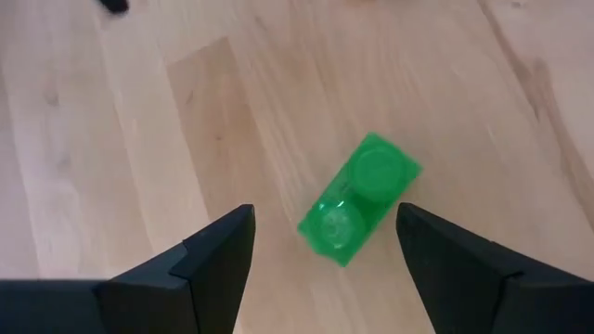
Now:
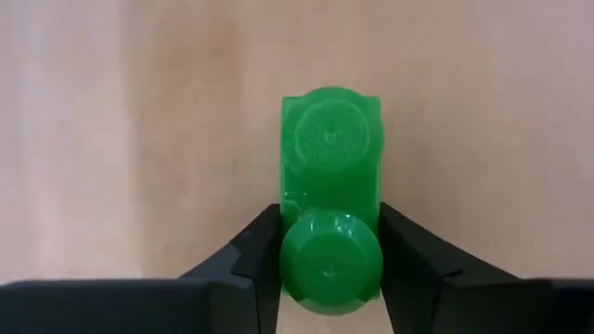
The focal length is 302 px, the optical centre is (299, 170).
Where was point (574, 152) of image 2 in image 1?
[469, 142]
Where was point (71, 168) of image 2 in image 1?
[166, 222]
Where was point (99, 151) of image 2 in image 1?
[181, 208]
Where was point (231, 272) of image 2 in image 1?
on the gripper
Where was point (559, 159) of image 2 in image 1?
[460, 148]
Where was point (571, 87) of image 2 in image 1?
[456, 102]
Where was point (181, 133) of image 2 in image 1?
[227, 186]
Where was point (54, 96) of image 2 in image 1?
[148, 182]
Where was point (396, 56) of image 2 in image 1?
[344, 109]
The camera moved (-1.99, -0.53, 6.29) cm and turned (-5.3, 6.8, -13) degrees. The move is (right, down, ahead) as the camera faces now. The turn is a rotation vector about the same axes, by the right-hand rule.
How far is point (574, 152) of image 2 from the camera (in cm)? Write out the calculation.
Same point in image 1: (469, 142)
Lens distortion: small
Without the rotation = (469, 142) rotated by (5.3, -6.8, 13) degrees = (431, 149)
Shift in x = 431 − 574 = -143 px
Pixels from centre = 431 − 299 = 132 px
Depth = (focal length × move right − pixels from centre × move ahead) ÷ shift = (302 × (-1.99) − 132 × 6.29) ÷ (-143) = (-600.98 − 830.28) ÷ (-143) = -1431.26 ÷ (-143) = 10.0 cm
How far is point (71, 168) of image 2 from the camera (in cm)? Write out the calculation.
Same point in image 1: (166, 222)
Lens distortion: small
Without the rotation = (166, 222) rotated by (5.3, -6.8, 13) degrees = (116, 159)
Shift in x = 116 − 71 = 45 px
Pixels from centre = 116 − 299 = -183 px
Depth = (focal length × move right − pixels from centre × move ahead) ÷ shift = (302 × (-1.99) − (-183) × 6.29) ÷ 45 = (-600.98 − (-1151.07)) ÷ 45 = 550.09 ÷ 45 = 12.2 cm
